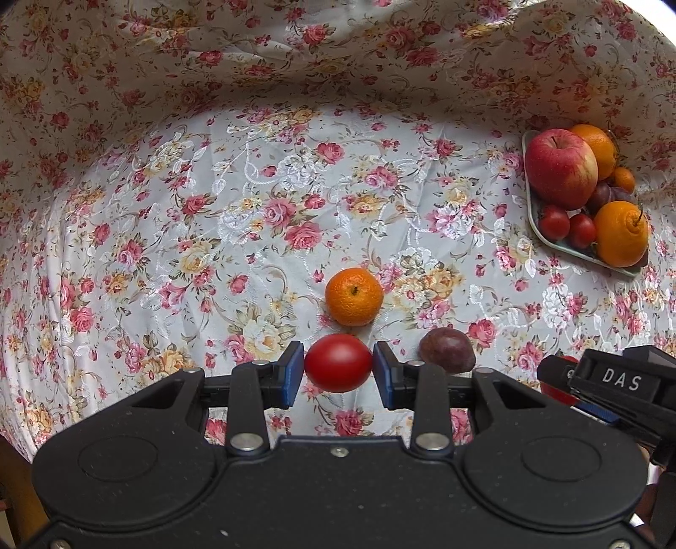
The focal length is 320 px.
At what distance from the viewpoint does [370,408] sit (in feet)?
0.705

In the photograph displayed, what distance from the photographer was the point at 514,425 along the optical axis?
2.36 inches

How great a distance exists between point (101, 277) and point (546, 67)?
474mm

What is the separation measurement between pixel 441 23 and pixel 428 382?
29.0cm

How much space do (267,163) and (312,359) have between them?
199mm

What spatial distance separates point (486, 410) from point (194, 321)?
0.719 feet

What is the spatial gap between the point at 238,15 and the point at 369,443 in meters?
0.340

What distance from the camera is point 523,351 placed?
8.96 inches

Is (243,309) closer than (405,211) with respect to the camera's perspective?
Yes

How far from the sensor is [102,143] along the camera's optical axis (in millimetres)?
285

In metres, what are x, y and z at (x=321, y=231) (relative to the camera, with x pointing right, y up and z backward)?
(-0.016, 0.035, -0.252)

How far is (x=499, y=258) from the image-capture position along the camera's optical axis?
249mm

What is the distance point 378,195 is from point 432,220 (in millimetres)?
50

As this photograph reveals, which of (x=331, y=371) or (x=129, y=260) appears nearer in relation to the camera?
(x=331, y=371)

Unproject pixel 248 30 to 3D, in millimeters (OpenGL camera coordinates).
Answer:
(-90, 240, -230)

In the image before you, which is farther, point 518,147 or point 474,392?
point 518,147

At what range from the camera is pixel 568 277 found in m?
0.246

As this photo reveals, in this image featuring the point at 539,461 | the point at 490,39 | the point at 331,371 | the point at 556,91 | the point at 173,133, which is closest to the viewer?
the point at 539,461

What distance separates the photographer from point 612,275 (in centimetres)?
24.9

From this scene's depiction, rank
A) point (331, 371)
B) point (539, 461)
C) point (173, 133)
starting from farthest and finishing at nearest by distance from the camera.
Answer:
point (173, 133) → point (331, 371) → point (539, 461)

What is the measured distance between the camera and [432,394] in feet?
0.265

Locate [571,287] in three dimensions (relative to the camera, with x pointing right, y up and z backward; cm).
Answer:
(22.1, -1.1, -24.3)

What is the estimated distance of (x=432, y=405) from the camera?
0.075 m
